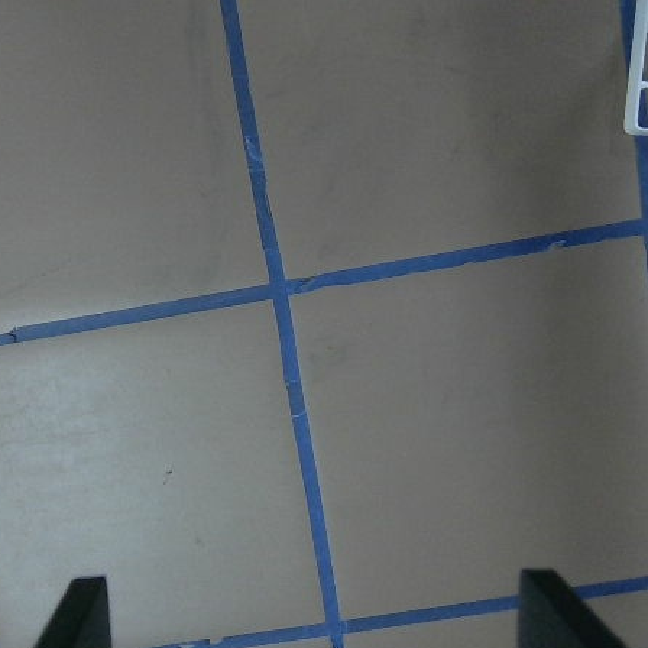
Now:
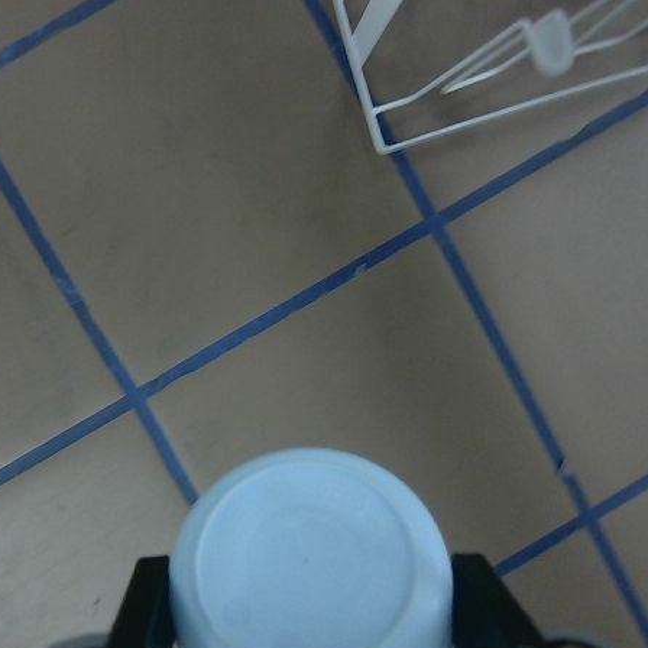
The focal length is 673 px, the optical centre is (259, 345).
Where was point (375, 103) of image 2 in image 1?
[645, 76]
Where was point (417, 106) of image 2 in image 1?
out of view
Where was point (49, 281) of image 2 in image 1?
[240, 141]
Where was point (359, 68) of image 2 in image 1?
[644, 33]
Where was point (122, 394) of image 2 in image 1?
[267, 280]
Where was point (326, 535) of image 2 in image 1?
out of view
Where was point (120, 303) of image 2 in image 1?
[301, 189]
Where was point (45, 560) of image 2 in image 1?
[133, 414]
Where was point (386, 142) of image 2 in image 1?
[639, 123]
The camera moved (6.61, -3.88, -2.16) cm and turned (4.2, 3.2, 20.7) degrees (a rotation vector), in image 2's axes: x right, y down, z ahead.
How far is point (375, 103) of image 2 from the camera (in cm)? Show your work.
Match in image 1: (645, 76)
Lens distortion: small
Corrected for the turn = (645, 76) rotated by (-4.2, -3.2, -20.7) degrees = (483, 32)
Shift in x = 483 - 375 = 108 px
Pixels from centre = 483 - 259 = 224 px
Depth = (focal length * move right - pixels from centre * move ahead) / shift = (673 * 6.61 - 224 * (-2.16)) / 108 = (4448.53 - (-483.84)) / 108 = 4932.37 / 108 = 45.7 cm
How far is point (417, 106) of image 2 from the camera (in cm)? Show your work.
Match in image 1: out of view, so can't triangulate
Depth ≈ 46.0 cm
